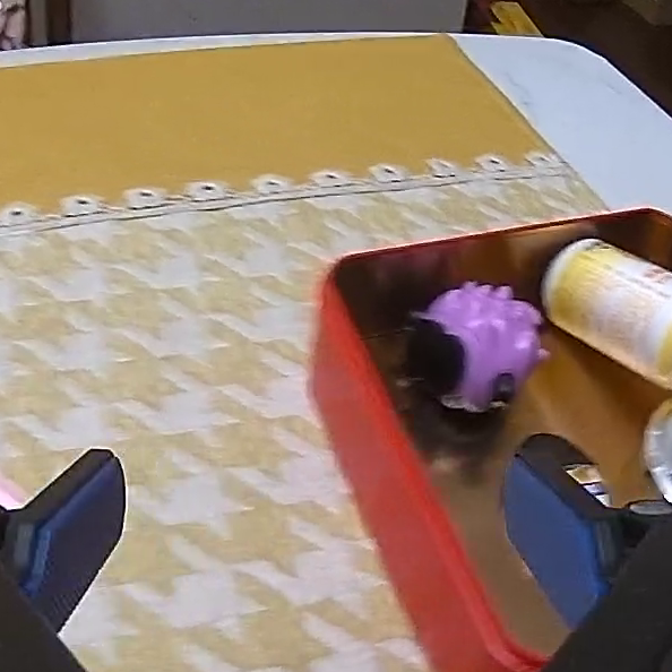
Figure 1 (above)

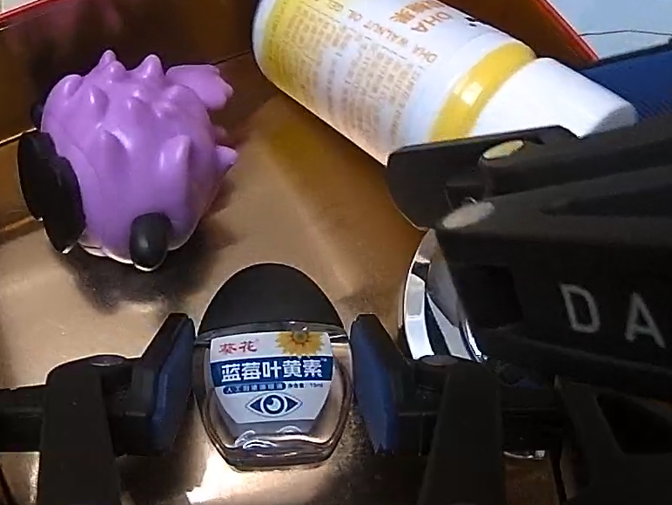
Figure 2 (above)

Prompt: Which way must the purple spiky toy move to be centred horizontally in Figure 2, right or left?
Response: Right

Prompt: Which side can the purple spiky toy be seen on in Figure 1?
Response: Right

